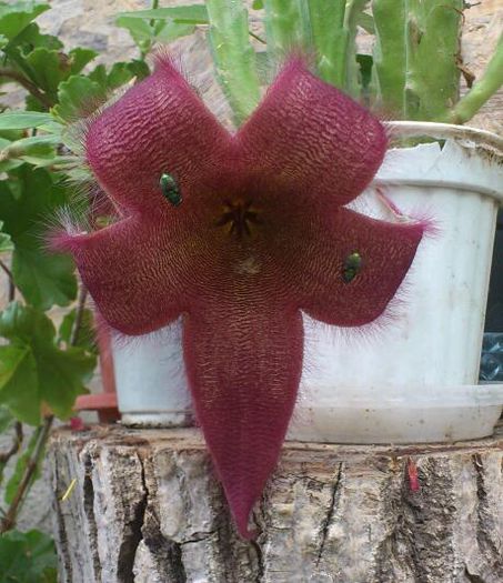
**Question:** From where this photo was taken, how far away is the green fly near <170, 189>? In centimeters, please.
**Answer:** 34.3 cm

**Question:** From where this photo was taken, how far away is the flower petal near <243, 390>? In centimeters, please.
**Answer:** 35.5 cm

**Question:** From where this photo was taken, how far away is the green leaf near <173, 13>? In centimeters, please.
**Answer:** 48.7 cm

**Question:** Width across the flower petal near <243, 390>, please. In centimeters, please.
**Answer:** 2.9 cm

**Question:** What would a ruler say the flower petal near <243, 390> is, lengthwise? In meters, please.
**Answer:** 0.069 m

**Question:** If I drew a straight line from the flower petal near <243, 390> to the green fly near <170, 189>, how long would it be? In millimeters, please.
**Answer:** 60 mm

